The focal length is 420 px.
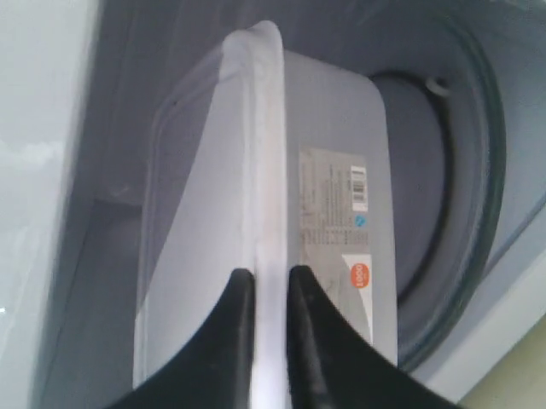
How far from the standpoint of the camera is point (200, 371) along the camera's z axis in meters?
0.070

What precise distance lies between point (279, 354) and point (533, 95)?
16.2 centimetres

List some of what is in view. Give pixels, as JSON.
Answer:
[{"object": "glass turntable", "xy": [444, 196]}]

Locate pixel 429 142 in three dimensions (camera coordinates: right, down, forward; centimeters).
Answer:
(8.6, -2.4, 22.9)

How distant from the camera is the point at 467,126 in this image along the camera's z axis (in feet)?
0.716

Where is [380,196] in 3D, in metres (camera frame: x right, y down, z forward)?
(0.041, 0.004, 0.157)

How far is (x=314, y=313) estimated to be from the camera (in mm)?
90

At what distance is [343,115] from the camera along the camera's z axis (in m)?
0.152

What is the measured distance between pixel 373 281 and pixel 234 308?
7.3 centimetres

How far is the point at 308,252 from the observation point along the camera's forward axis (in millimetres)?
135

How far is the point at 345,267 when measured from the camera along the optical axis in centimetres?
14.4

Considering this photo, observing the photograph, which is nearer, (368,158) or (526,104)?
(368,158)

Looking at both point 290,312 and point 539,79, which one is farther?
point 539,79

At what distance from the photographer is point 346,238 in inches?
5.72

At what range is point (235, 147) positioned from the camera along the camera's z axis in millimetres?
138

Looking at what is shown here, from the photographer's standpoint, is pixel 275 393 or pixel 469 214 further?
pixel 469 214

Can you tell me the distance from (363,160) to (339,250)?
0.035m

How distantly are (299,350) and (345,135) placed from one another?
82mm
